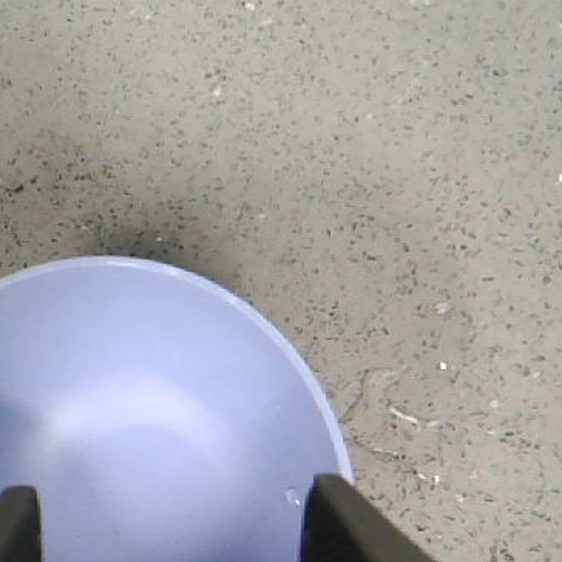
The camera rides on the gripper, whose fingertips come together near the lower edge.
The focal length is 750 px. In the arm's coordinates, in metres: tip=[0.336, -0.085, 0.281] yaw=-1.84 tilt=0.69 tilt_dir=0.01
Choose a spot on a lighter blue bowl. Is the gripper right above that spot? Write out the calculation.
Lighter blue bowl: pixel (118, 385)
Spot straight below the gripper: (276, 546)
Error right in the picture: about -0.057 m
Error up in the picture: about 0.061 m
Picture right, in the arm's axes = (cos(yaw), sin(yaw)) = (cos(-1.84), sin(-1.84)) = (-0.266, -0.964)
Picture up, in the arm's axes = (-sin(yaw), cos(yaw)) = (0.964, -0.266)
Move = error right * picture right + error up * picture up = -0.057 * (-0.266, -0.964) + 0.061 * (0.964, -0.266) = (0.074, 0.039) m
Target = tip + move = (0.336, -0.085) + (0.074, 0.039) = (0.410, -0.046) m
Distance to move = sqrt(0.074^2 + 0.039^2) = 0.084 m
Lined up (within 0.02 m)? 0.084 >= 0.02, so no
